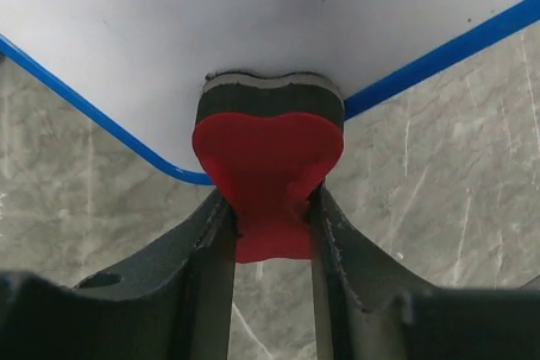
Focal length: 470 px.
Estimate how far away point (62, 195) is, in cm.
18.3
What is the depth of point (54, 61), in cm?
13.5
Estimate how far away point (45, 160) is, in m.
0.178
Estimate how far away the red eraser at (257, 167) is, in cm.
12.7
